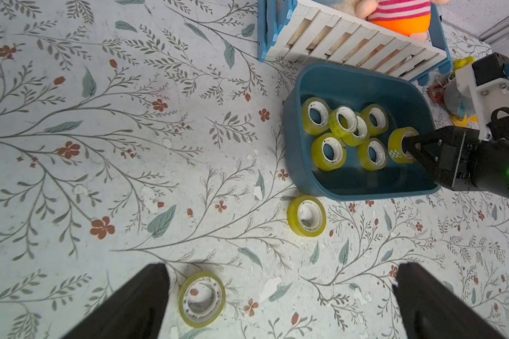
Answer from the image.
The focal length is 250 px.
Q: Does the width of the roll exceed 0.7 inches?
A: Yes
